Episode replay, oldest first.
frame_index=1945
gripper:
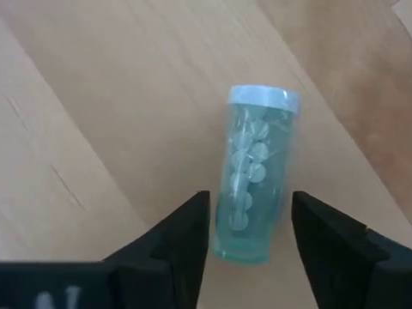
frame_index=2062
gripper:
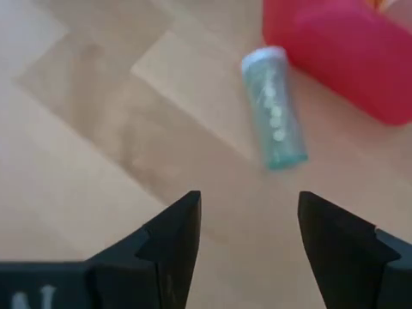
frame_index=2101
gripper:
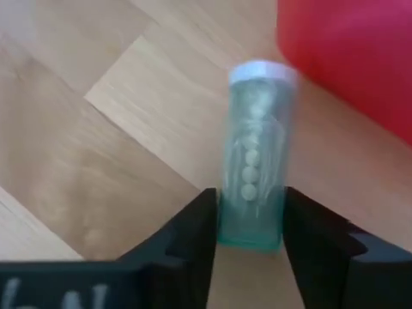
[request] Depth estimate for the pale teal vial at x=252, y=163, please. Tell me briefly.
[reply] 9.8 cm from the camera.
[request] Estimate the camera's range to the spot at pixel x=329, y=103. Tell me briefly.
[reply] Roughly 11.3 cm from the viewpoint.
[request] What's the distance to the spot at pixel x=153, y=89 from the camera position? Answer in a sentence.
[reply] It's roughly 12.1 cm from the lens.
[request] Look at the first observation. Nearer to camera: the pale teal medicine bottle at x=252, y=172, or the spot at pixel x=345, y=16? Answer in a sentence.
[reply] The pale teal medicine bottle at x=252, y=172 sits closer.
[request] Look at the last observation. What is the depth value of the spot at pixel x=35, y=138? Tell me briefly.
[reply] Maybe 12.1 cm.
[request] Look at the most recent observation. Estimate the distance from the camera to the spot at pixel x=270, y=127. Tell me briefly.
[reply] Estimated at 10.0 cm.
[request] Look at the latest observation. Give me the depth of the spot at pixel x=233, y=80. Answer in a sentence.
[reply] It's about 11.2 cm away.
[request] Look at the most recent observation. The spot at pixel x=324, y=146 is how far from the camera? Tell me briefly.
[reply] 11.0 cm or so.
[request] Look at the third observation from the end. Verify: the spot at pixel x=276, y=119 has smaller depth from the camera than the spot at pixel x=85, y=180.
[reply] Yes
